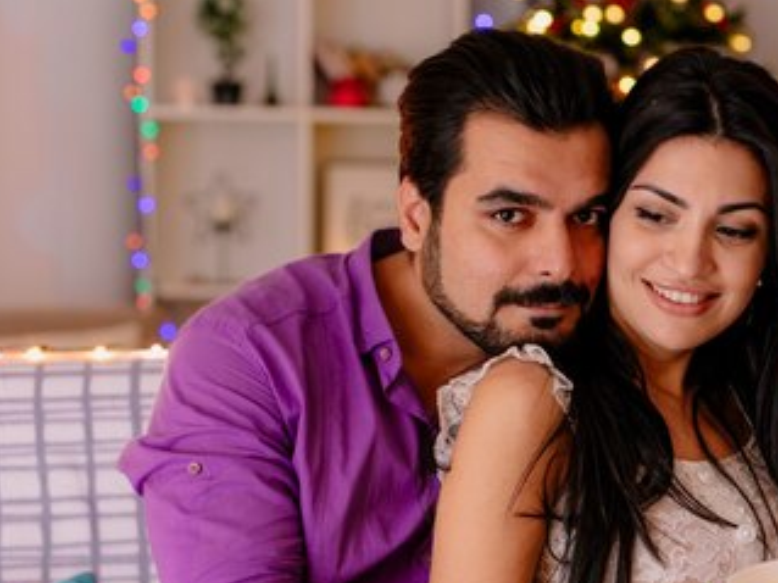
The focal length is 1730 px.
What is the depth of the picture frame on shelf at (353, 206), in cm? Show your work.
Edge pixels: (348, 161), (348, 250)
Physical size ≈ 25.9 cm
Size in the image = 250 - 161 = 89 px
Depth = focal length * physical size / size in the image = 1730 * 25.9 / 89 = 503.4 cm
